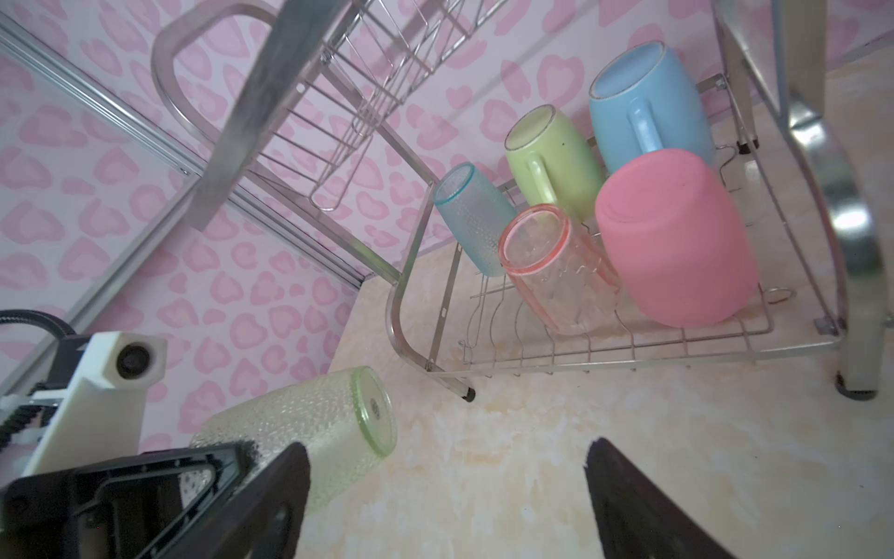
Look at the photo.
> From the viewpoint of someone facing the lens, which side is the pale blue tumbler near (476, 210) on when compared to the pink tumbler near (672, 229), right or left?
right
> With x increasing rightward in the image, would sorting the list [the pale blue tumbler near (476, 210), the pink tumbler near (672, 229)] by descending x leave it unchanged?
no
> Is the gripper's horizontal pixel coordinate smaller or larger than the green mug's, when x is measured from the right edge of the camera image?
larger
